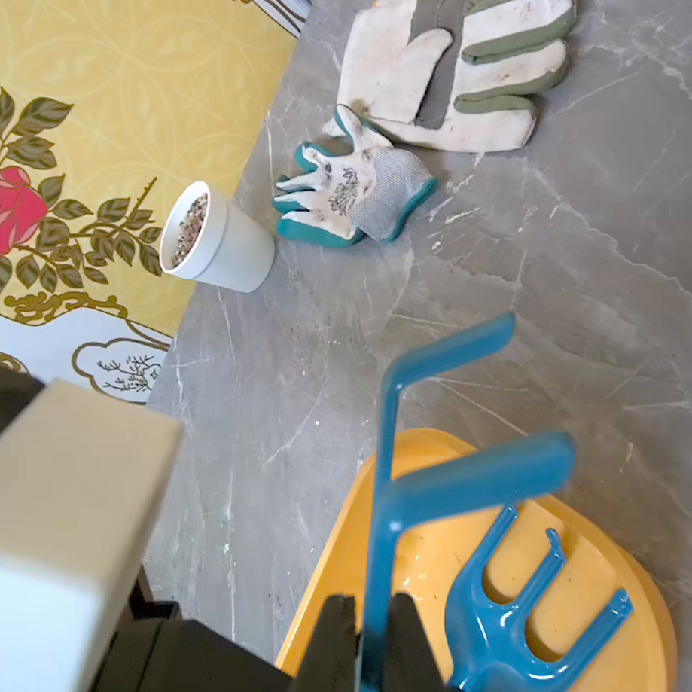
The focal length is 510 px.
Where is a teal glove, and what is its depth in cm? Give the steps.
Location: (355, 196)
Edges: (312, 243), (387, 139)
Size in the image = sqrt((387 - 312)**2 + (243 - 139)**2) = 128 px
Actual size ~ 11.0 cm
Distance from the camera = focal length * actual size / size in the image = 510 * 11.0 / 128 = 43.8 cm
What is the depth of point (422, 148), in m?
0.424
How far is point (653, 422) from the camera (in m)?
0.252
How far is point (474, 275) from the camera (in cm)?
35.2
